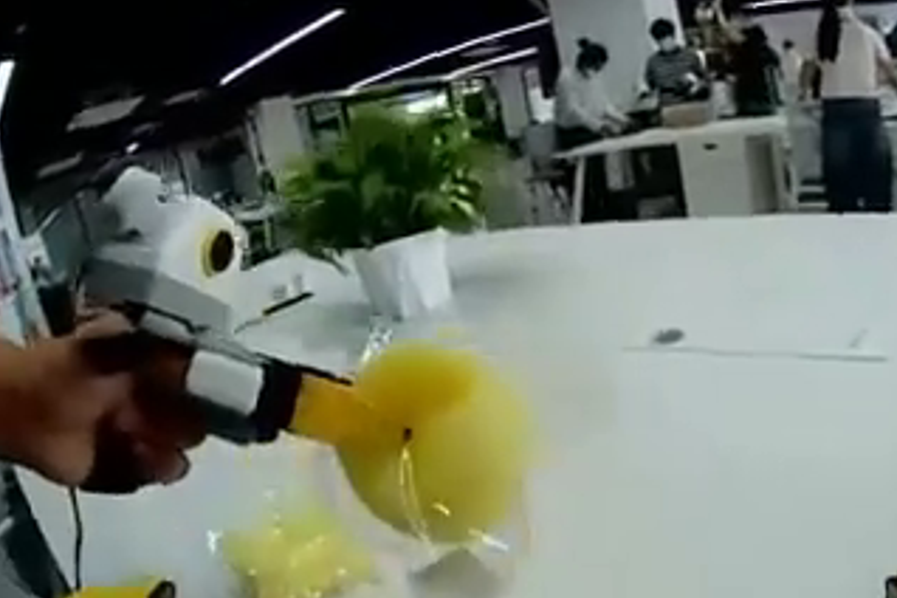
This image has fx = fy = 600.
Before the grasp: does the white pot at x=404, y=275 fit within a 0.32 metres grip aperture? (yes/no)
yes

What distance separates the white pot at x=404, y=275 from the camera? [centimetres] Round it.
89

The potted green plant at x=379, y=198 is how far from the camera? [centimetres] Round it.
83

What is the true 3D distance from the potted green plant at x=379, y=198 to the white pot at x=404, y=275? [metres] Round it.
0.13

